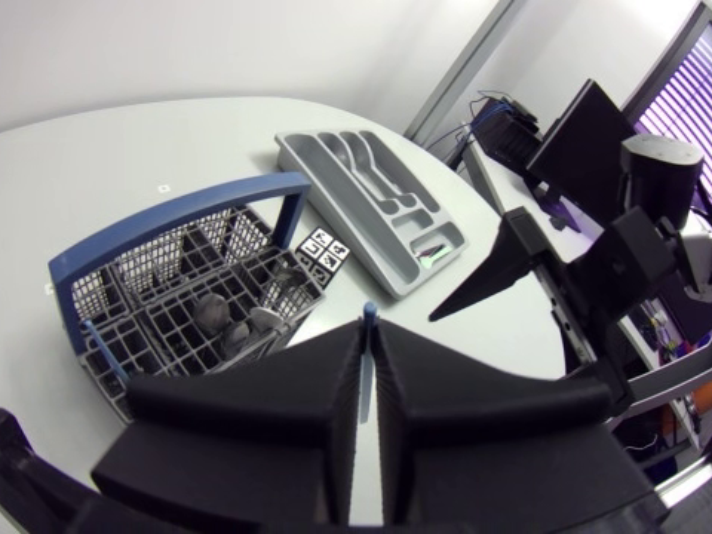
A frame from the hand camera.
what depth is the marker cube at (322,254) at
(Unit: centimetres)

Maybe 43.5 cm.

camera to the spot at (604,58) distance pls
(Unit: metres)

1.336 m.

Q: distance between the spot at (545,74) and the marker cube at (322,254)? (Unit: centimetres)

Around 209.7 cm, point to point.

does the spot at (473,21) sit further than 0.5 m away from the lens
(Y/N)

Y

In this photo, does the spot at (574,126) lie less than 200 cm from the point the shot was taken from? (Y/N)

Y

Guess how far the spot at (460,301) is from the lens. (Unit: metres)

Around 0.209 m.

